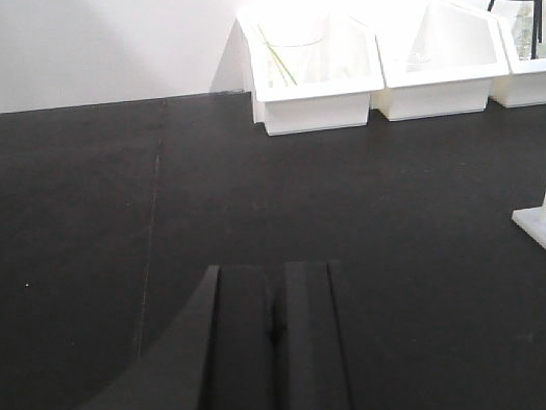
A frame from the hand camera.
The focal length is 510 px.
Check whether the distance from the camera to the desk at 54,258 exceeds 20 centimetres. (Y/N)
Y.

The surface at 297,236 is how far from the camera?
45.6 centimetres from the camera.

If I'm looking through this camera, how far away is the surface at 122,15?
I'd say 75.5 centimetres.

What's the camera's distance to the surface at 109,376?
I'd estimate 33.5 centimetres.

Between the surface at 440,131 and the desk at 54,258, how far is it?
Approximately 45.4 centimetres.

